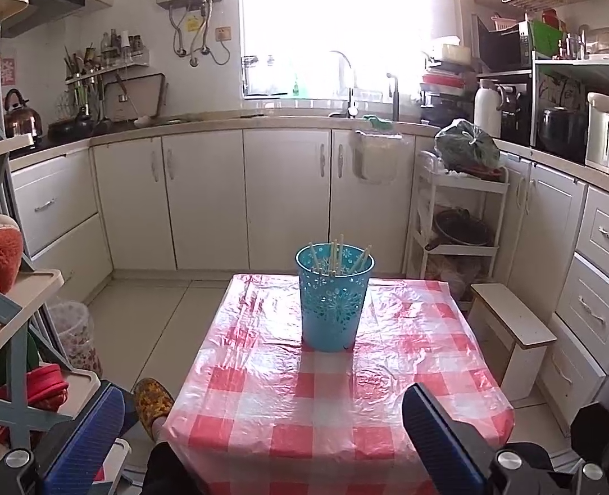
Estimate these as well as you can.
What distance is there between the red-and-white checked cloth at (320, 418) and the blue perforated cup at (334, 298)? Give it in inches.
about 7.4 in

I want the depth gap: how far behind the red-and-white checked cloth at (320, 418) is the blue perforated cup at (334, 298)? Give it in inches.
about 3.8 in

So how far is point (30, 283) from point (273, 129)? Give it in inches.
about 49.2 in

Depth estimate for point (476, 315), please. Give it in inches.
about 47.4 in

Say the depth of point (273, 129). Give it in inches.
about 55.7 in

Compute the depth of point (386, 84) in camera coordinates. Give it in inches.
about 73.6 in

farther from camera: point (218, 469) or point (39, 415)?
point (218, 469)

